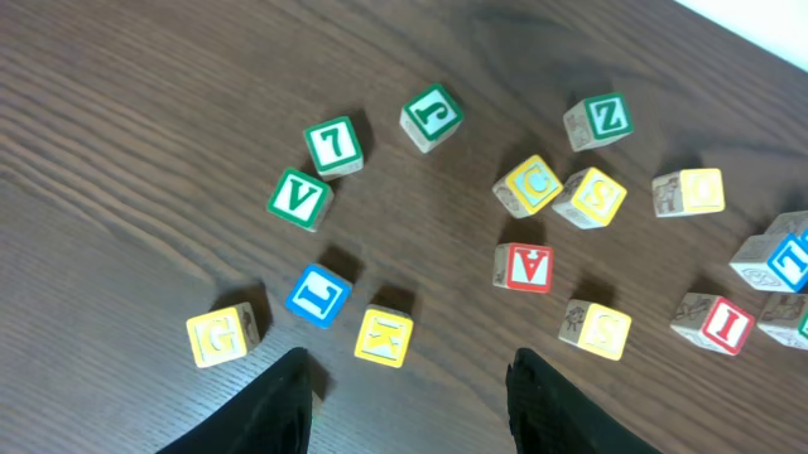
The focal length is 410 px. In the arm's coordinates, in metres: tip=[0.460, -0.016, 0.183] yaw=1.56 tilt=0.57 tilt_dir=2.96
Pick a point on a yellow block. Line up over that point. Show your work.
Yellow block: pixel (385, 332)
Spot straight below the gripper: (376, 309)
Gap right in the image ≈ 0.006 m
Gap up in the image ≈ -0.014 m
Image right, in the arm's axes = (cos(yaw), sin(yaw)) = (cos(1.56), sin(1.56)) = (0.011, 1.000)
Image up, in the arm's axes = (-sin(yaw), cos(yaw)) = (-1.000, 0.011)
Move = gap right × image right + gap up × image up = 0.006 × (0.011, 1.000) + (-0.014) × (-1.000, 0.011) = (0.014, 0.006) m
Goal = tip + move = (0.460, -0.016) + (0.014, 0.006) = (0.474, -0.010) m
Distance to move = √(0.014² + 0.006²) = 0.015 m
Lined up before the move (within 0.02 m)? 0.015 < 0.02, so yes
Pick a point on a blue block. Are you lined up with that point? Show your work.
Blue block: pixel (321, 291)
Spot straight below the gripper: (376, 309)
Gap right in the image ≈ -0.033 m
Gap up in the image ≈ 0.010 m
Image right, in the arm's axes = (cos(yaw), sin(yaw)) = (cos(1.56), sin(1.56)) = (0.011, 1.000)
Image up, in the arm's axes = (-sin(yaw), cos(yaw)) = (-1.000, 0.011)
Move = gap right × image right + gap up × image up = -0.033 × (0.011, 1.000) + 0.010 × (-1.000, 0.011) = (-0.010, -0.033) m
Goal = tip + move = (0.460, -0.016) + (-0.010, -0.033) = (0.450, -0.049) m
Distance to move = √((-0.010)² + (-0.033)²) = 0.034 m
Lined up (within 0.02 m)? 0.034 ≥ 0.02, so no
